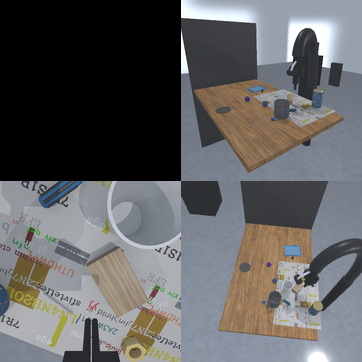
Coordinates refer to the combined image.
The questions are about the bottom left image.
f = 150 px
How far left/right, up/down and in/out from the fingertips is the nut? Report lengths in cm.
7.4 to the right; 10.9 down; 8.7 forward

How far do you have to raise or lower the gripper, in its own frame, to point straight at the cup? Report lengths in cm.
11.4 up

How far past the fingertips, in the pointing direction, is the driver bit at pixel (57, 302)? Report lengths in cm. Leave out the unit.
9.4

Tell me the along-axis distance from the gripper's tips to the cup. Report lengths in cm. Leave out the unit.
6.8

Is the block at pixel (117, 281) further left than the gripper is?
No.

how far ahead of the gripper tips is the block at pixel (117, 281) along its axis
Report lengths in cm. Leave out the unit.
6.7

